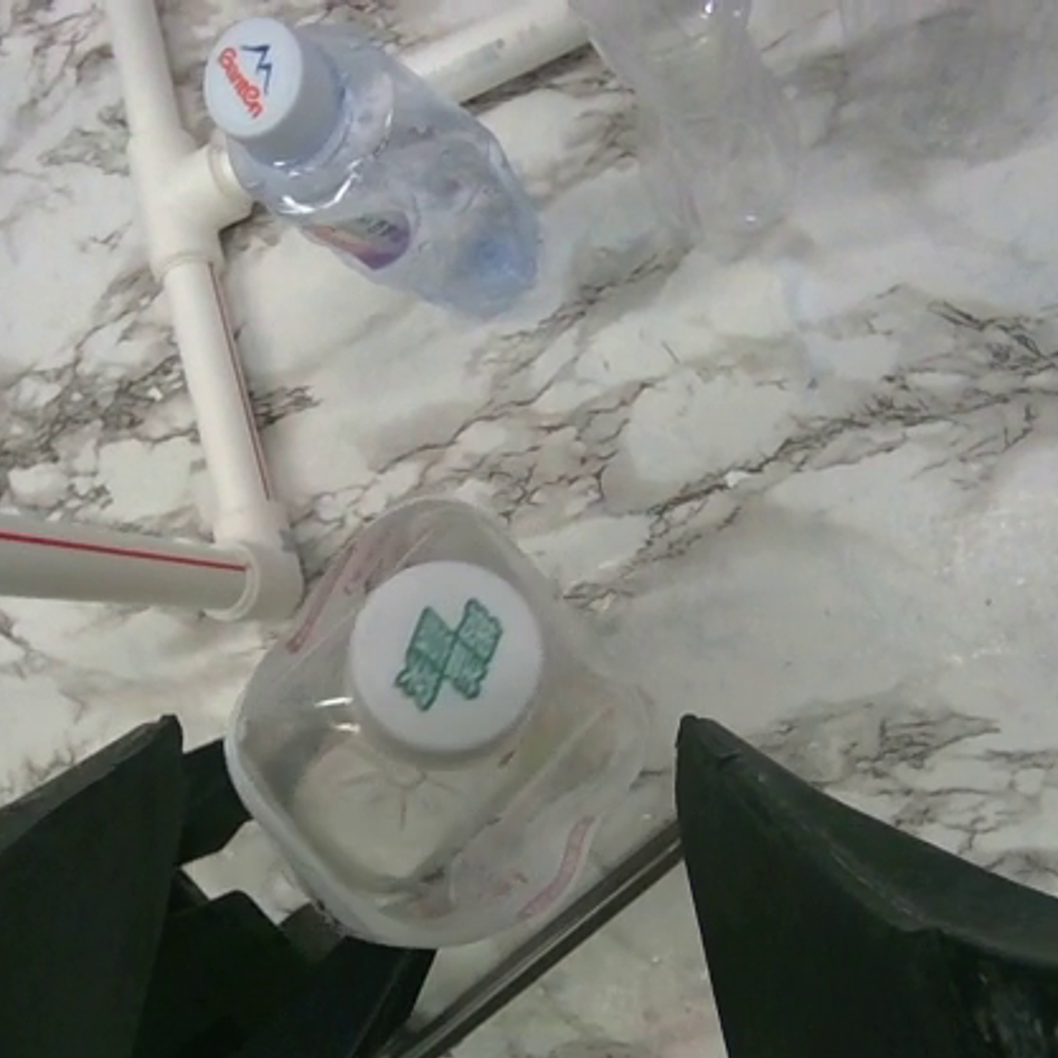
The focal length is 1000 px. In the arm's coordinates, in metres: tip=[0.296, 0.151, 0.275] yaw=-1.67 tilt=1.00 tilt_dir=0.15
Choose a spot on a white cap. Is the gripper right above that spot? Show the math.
White cap: pixel (270, 77)
Going straight down, the gripper lands at: (425, 746)
Error right in the picture ≈ -0.073 m
Error up in the picture ≈ 0.169 m
Picture right, in the arm's axes = (cos(yaw), sin(yaw)) = (cos(-1.67), sin(-1.67)) = (-0.099, -0.995)
Picture up, in the arm's axes = (-sin(yaw), cos(yaw)) = (0.995, -0.099)
Move = error right * picture right + error up * picture up = -0.073 * (-0.099, -0.995) + 0.169 * (0.995, -0.099) = (0.175, 0.056) m
Goal = tip + move = (0.296, 0.151) + (0.175, 0.056) = (0.471, 0.207) m
Length of the move = sqrt(0.175^2 + 0.056^2) = 0.184 m
Lined up (within 0.02 m)? 0.184 >= 0.02, so no
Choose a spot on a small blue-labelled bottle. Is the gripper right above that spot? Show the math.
Small blue-labelled bottle: pixel (381, 166)
Going straight down, the gripper lands at: (425, 746)
Error right in the picture ≈ -0.059 m
Error up in the picture ≈ 0.160 m
Picture right, in the arm's axes = (cos(yaw), sin(yaw)) = (cos(-1.67), sin(-1.67)) = (-0.099, -0.995)
Picture up, in the arm's axes = (-sin(yaw), cos(yaw)) = (0.995, -0.099)
Move = error right * picture right + error up * picture up = -0.059 * (-0.099, -0.995) + 0.160 * (0.995, -0.099) = (0.165, 0.043) m
Goal = tip + move = (0.296, 0.151) + (0.165, 0.043) = (0.461, 0.194) m
Length of the move = sqrt(0.165^2 + 0.043^2) = 0.171 m
Lined up (within 0.02 m)? 0.171 >= 0.02, so no
